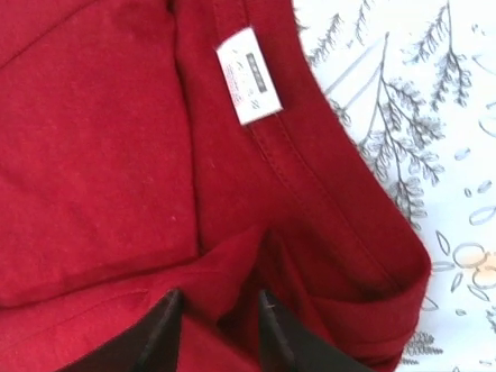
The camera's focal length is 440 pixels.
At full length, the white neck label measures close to 0.027 metres.
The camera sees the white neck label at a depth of 0.140 metres.
